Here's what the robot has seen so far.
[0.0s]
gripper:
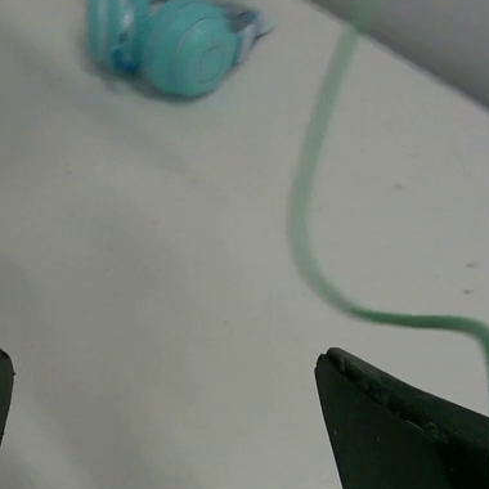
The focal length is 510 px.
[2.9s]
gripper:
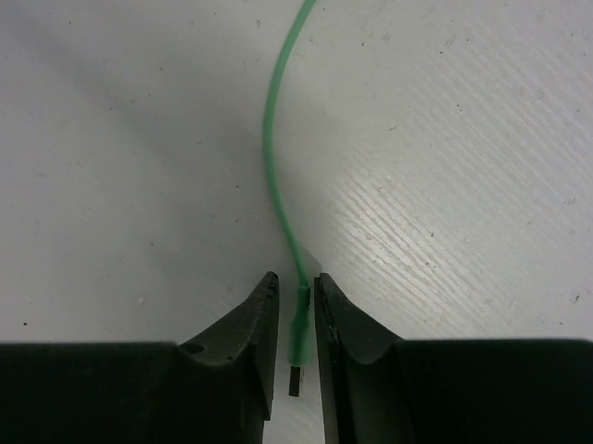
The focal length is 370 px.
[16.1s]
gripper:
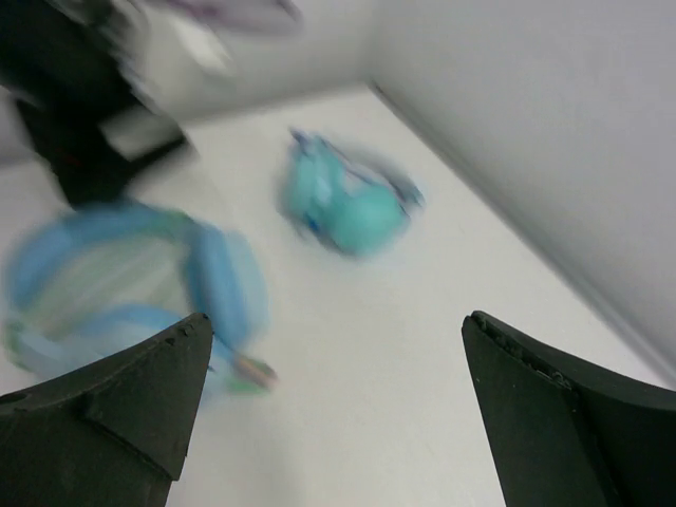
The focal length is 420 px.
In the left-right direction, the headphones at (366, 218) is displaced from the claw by 1.1 inches right.
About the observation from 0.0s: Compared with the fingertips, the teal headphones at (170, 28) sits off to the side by 0.2 inches right.
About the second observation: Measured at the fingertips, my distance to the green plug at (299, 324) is 0.7 inches.
